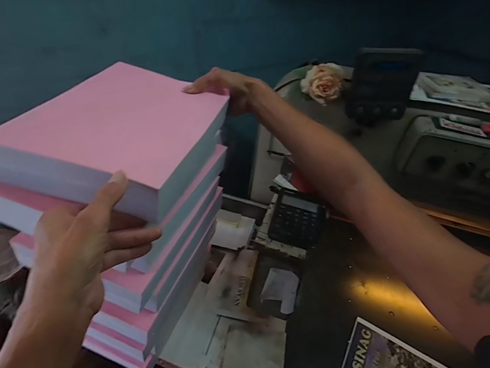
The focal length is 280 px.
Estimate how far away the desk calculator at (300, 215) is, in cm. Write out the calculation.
Edges: (272, 212), (323, 227)
Actual span ~ 11.7 cm
Apparent span = sqrt((323 - 272)**2 + (227 - 212)**2) = 53 px
Distance = focal length * actual span / apparent span = 280 * 11.7 / 53 = 61.8 cm
